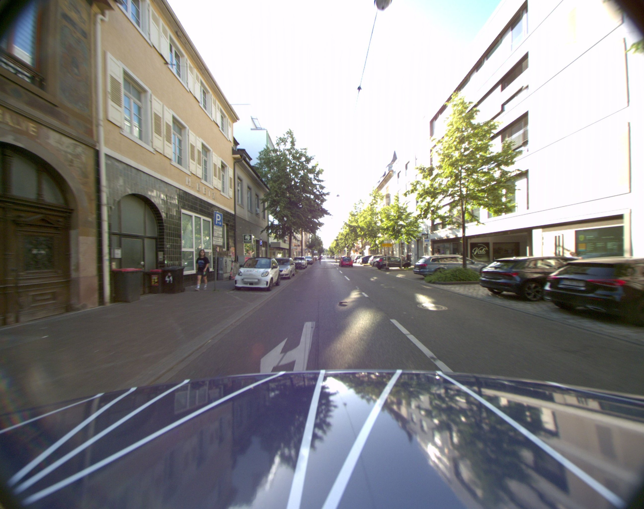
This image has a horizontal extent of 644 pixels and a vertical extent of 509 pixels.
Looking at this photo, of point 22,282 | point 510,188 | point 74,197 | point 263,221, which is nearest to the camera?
point 22,282

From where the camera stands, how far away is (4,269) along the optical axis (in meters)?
4.74

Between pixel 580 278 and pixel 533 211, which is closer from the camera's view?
pixel 580 278

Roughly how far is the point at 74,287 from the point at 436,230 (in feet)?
93.4

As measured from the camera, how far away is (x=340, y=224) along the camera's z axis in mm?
59148

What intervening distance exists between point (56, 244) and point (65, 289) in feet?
3.84

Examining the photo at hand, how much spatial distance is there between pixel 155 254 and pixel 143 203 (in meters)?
2.00

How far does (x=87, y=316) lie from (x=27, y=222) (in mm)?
2549

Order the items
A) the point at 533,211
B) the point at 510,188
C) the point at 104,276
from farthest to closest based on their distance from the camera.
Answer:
the point at 533,211 > the point at 510,188 > the point at 104,276

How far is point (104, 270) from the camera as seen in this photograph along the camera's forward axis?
21.4ft

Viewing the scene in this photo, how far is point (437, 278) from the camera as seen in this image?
1248cm

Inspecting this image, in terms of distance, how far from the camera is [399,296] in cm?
923

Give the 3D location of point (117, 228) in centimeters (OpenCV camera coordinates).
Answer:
(-668, -91, 734)

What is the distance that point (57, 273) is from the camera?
570 cm

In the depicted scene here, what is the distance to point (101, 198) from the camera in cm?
649

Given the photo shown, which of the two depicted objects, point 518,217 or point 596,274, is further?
point 518,217

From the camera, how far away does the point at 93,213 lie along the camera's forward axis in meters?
6.35

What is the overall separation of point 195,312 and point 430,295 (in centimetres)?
879

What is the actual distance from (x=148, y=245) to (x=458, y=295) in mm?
12622

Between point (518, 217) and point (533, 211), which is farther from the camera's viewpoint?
point (518, 217)

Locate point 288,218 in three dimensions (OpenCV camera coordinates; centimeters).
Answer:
(-292, -318, 1875)

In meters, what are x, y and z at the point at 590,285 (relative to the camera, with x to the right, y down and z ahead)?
(6.03, 0.65, 5.10)

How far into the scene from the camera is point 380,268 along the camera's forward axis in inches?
1020
